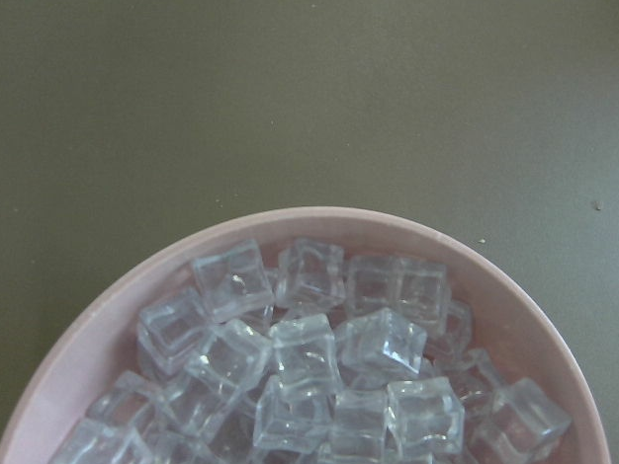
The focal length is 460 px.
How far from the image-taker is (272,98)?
25.8 centimetres

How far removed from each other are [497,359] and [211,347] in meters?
0.116

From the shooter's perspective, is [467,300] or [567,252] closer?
[467,300]

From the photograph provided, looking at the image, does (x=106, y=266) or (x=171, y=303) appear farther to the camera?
(x=106, y=266)

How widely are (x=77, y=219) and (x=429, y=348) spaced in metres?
0.182

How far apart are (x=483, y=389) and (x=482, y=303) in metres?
0.039

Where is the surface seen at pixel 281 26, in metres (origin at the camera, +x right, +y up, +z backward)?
(-0.016, 0.119, -0.264)

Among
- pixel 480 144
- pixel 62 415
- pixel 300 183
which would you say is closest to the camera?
pixel 62 415

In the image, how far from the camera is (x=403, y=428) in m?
0.171

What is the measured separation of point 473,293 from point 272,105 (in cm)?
15.2

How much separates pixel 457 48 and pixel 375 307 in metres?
0.186

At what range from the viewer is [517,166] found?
27.7 centimetres

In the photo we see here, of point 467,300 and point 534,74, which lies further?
point 534,74

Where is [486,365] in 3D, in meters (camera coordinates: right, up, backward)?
(0.073, -0.055, -0.188)

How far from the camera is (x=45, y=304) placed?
0.227 m

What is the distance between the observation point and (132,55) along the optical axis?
24.8 centimetres

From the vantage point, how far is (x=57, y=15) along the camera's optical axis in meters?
0.245

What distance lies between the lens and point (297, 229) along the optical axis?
16.4 cm

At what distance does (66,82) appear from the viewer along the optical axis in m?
0.241

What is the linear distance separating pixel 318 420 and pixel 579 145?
0.237 meters

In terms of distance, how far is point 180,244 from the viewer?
15.0 centimetres

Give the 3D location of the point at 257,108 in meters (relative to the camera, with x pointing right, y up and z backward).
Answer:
(-0.029, 0.070, -0.256)

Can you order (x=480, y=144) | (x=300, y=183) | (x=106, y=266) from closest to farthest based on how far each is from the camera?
1. (x=106, y=266)
2. (x=300, y=183)
3. (x=480, y=144)
